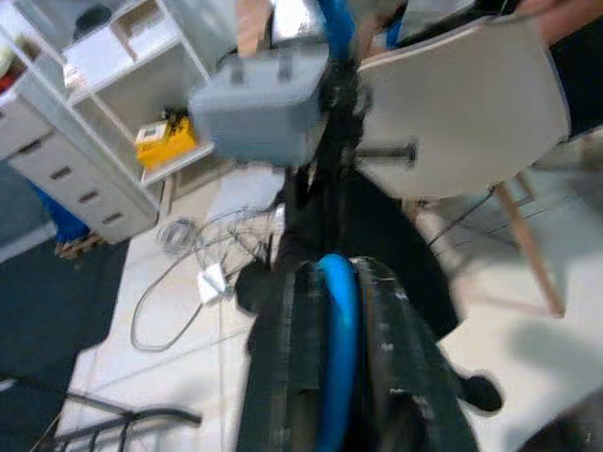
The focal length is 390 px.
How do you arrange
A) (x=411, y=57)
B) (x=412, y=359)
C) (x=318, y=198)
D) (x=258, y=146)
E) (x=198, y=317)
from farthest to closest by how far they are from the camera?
1. (x=198, y=317)
2. (x=411, y=57)
3. (x=318, y=198)
4. (x=258, y=146)
5. (x=412, y=359)

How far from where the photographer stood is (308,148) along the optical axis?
15.1 cm

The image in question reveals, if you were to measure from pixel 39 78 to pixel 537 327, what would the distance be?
167.9cm

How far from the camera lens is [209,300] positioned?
4.161ft

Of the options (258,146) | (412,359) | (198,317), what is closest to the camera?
(412,359)

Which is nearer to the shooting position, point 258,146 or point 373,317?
point 373,317

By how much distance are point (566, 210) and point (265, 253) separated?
2.926ft

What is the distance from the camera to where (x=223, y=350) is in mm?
1145

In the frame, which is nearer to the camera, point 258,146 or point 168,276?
point 258,146

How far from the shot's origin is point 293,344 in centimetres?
6.9

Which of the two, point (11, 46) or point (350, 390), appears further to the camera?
point (11, 46)

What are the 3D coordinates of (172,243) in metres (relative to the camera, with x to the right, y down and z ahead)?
(-0.516, 0.070, 1.553)

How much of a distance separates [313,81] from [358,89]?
55 mm

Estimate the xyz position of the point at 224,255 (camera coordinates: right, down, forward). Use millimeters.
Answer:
(-279, 106, 1416)

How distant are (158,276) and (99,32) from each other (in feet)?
2.83

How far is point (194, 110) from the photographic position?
0.478 ft

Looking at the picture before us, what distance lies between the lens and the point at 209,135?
0.15 m

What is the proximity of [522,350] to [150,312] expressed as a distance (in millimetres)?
1142

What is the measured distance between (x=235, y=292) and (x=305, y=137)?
46.11 inches

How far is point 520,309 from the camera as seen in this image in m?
0.91

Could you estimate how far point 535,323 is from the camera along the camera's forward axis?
2.892 ft

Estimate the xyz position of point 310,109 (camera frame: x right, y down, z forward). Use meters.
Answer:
(0.003, -0.042, 0.139)

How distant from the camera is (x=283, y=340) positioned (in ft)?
0.23
